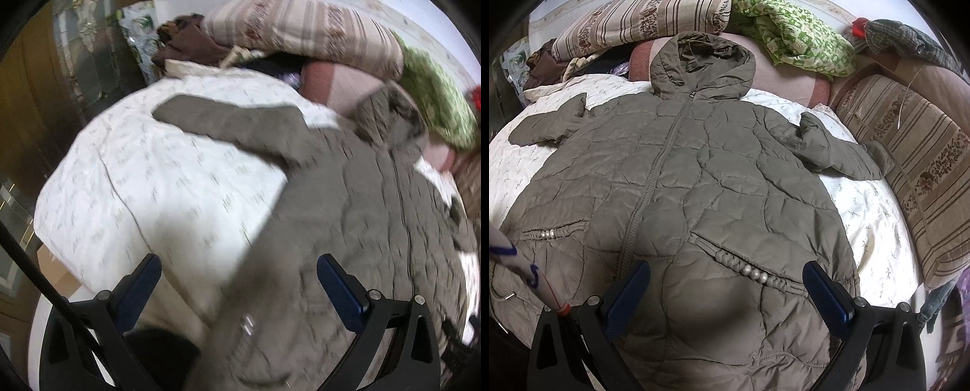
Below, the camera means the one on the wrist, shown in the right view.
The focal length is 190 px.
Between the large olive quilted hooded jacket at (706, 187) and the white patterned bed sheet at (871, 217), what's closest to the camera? The large olive quilted hooded jacket is in front.
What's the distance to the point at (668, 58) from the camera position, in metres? Maybe 0.335 metres.
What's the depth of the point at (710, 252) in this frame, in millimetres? Roughly 168 millimetres from the viewpoint.
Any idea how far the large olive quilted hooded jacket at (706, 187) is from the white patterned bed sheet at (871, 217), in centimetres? roughly 33.2 centimetres
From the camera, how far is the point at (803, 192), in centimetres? Around 24.2 centimetres.
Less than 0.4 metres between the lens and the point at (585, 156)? Yes
